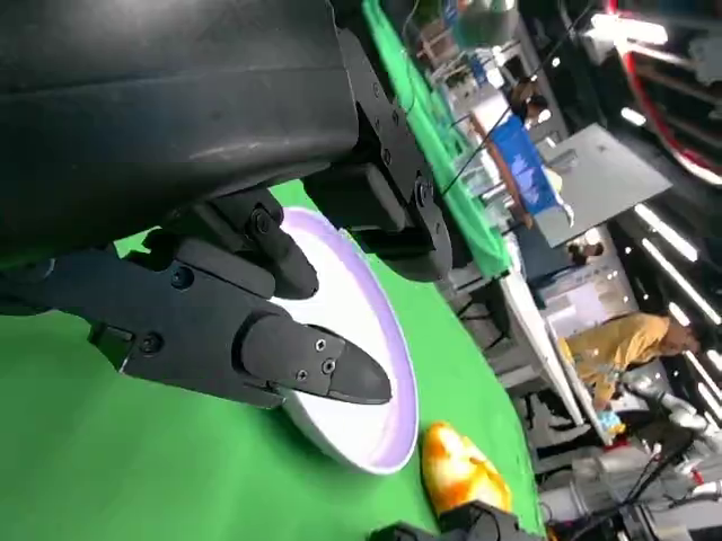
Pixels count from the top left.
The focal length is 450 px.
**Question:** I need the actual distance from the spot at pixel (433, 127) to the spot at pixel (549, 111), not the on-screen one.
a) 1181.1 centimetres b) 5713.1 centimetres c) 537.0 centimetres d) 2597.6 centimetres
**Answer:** c

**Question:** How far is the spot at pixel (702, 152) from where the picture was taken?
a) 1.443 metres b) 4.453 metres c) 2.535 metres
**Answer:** b

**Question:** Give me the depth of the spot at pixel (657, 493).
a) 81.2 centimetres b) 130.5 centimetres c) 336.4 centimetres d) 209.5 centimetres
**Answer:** d

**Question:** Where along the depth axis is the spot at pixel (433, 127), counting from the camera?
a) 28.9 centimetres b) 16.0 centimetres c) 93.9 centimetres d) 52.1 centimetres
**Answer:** c

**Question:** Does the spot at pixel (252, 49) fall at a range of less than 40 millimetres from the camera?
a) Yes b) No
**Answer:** b

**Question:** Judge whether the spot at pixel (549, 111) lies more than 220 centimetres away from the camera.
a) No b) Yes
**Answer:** b

